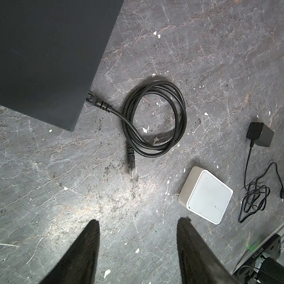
### What translation, sideways and vertical only, points the jaws at the flat black box at x=27, y=57?
A) right: 3.9 inches, up: 3.2 inches
B) right: 3.9 inches, down: 3.2 inches
C) left: 3.9 inches, up: 3.2 inches
D) left: 3.9 inches, down: 3.2 inches
C

### I need the approach-axis distance from the fingertips to the flat black box at x=27, y=57.
A) 2.7 inches
B) 6.2 inches
C) 4.1 inches
C

